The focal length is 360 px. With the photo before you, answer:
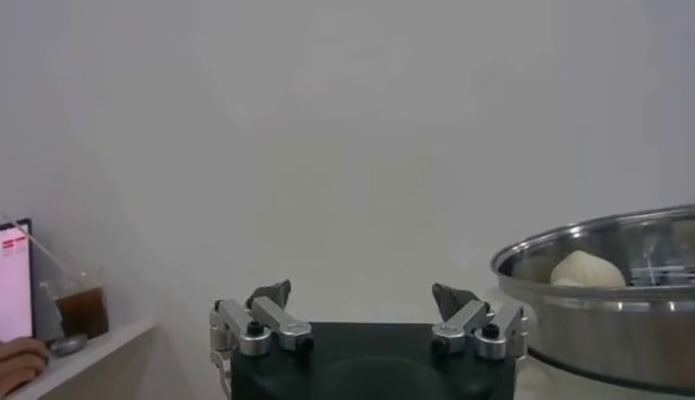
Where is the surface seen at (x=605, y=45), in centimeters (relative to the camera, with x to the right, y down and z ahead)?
(49.3, -30.0, 68.0)

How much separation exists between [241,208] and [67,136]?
0.399 m

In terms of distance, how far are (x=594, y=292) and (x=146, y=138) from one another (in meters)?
0.783

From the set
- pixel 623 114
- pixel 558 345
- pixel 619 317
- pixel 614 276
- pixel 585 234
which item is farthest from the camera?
pixel 623 114

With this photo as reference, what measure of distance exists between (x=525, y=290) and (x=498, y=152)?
429 millimetres

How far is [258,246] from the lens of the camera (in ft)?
2.371

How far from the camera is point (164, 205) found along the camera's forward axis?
0.730m

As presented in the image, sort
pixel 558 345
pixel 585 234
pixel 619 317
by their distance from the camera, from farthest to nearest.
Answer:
pixel 585 234, pixel 558 345, pixel 619 317

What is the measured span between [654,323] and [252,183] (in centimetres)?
63.6

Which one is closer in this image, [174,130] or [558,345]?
[558,345]

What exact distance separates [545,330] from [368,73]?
1.797ft

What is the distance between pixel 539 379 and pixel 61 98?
95.5cm

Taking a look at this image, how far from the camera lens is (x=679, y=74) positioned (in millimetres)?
681

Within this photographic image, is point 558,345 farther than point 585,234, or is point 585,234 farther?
point 585,234

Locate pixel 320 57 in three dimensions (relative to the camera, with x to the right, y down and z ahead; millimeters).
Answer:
(-56, -283, 702)

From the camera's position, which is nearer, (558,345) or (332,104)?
(558,345)

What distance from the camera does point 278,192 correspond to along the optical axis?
0.717m

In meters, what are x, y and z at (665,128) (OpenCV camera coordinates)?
(0.607, -0.139, 0.679)

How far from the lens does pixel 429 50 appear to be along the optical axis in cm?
69.1

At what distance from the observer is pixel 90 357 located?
574mm

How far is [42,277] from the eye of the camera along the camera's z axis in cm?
74.2

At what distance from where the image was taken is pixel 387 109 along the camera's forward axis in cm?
69.8

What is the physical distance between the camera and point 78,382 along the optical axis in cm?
74.6
